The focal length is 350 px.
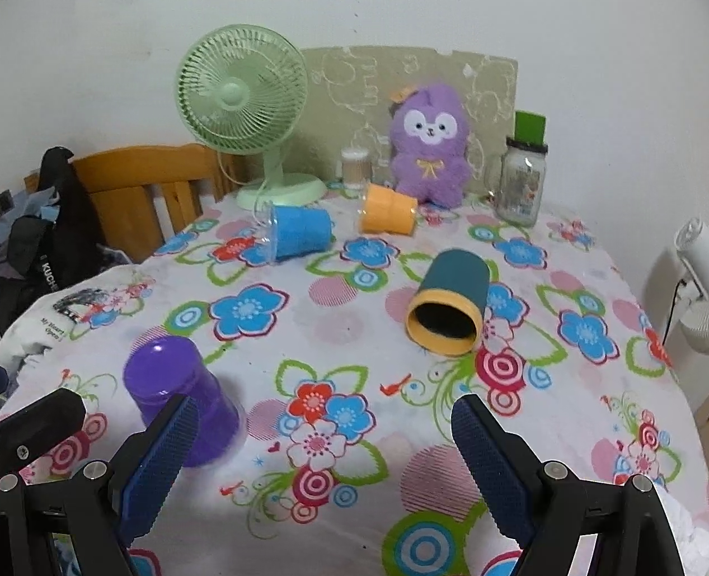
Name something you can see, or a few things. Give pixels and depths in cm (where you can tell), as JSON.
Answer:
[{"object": "purple plush toy", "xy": [431, 144], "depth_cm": 53.2}, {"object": "teal cup", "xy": [450, 306]}, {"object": "glass jar", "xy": [520, 180]}]

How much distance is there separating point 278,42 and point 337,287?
1.195 feet

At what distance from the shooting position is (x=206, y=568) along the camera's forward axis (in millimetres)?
141

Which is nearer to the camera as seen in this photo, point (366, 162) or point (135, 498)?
point (135, 498)

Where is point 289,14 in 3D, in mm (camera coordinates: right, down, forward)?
(-112, -539, 509)

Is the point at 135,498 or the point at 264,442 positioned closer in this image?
the point at 135,498

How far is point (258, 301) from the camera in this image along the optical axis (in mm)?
363

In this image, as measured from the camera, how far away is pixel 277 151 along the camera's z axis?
58.3cm

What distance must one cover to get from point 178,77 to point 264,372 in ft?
1.55

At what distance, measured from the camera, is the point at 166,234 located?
2.825ft

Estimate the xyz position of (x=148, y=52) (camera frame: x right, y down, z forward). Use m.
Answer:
(-0.472, -0.577, 0.569)

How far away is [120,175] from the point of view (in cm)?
74.0

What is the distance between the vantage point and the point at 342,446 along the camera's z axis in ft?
0.73

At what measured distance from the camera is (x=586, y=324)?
0.32 meters

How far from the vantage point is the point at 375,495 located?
193mm

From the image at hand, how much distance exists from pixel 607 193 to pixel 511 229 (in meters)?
0.31

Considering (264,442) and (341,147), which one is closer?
(264,442)

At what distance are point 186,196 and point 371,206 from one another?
53.5cm
